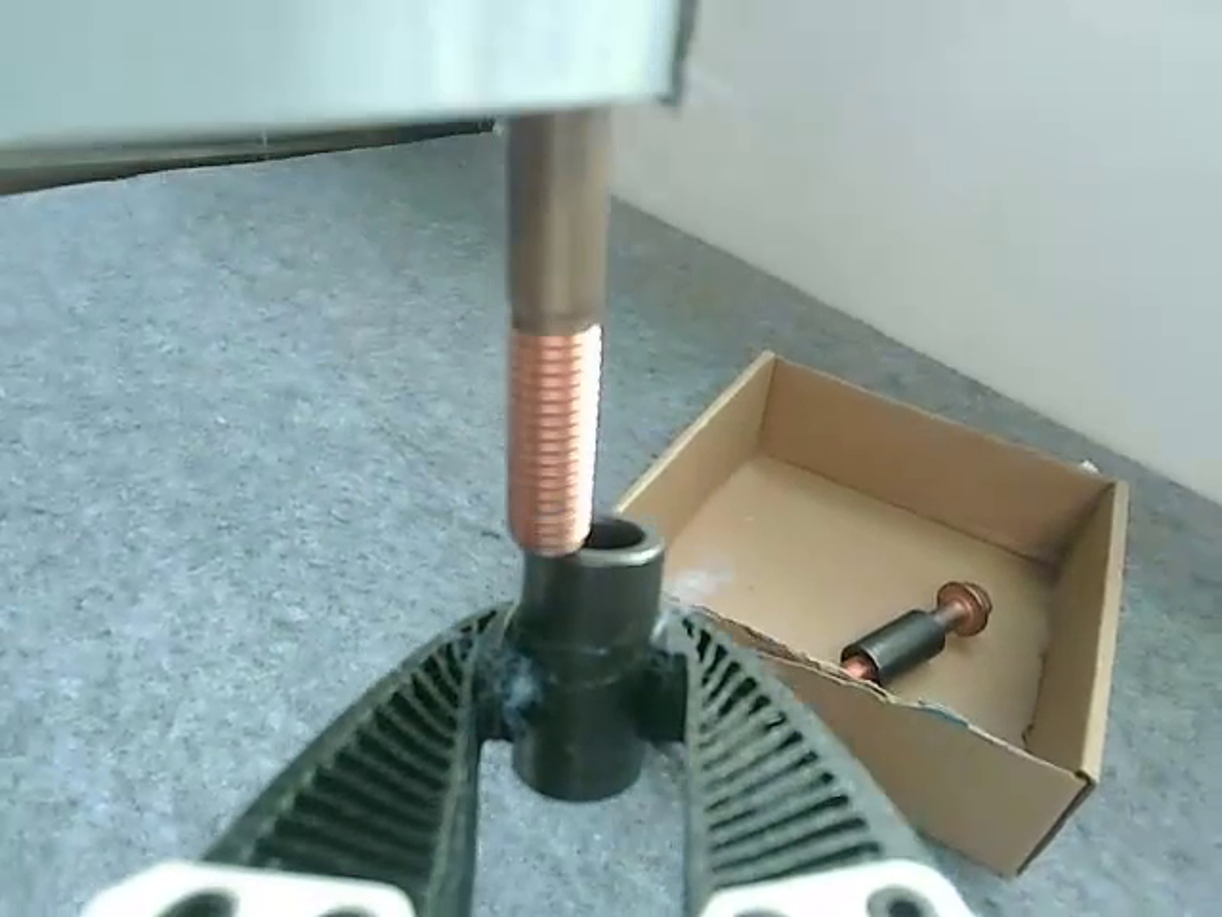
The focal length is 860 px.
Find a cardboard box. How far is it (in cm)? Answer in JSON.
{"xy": [816, 505], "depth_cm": 37.3}
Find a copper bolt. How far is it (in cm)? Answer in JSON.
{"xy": [558, 151], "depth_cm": 7.9}
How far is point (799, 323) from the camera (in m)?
0.525
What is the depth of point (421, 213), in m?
0.586
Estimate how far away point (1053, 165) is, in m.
0.429
